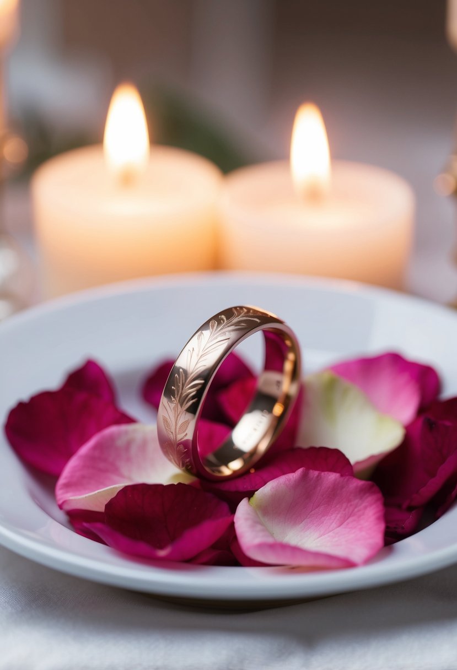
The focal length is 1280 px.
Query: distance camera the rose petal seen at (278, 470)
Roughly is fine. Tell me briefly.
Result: Somewhere near 15 centimetres.
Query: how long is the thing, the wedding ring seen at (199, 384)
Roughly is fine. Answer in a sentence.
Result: It's 2 centimetres long.
